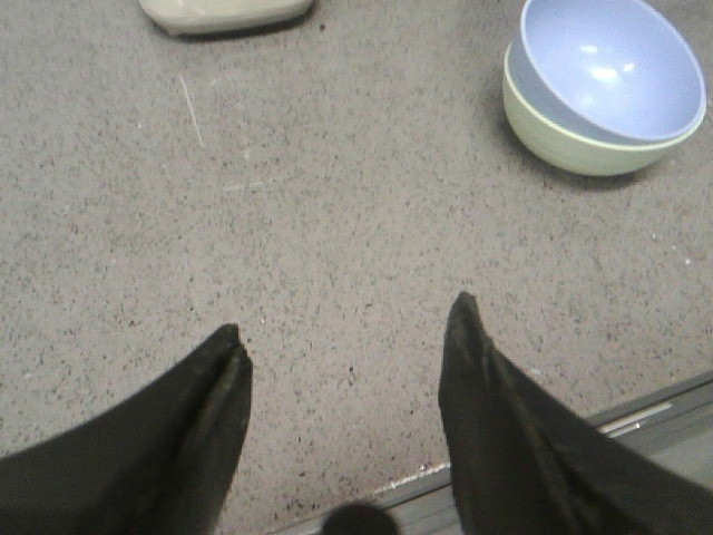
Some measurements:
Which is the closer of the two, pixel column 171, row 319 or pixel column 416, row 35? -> pixel column 171, row 319
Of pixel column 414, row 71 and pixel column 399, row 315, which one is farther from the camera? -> pixel column 414, row 71
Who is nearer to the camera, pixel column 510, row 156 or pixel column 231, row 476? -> pixel column 231, row 476
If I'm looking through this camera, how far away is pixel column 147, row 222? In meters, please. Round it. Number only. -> 0.36
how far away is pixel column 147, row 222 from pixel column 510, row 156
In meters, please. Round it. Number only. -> 0.26
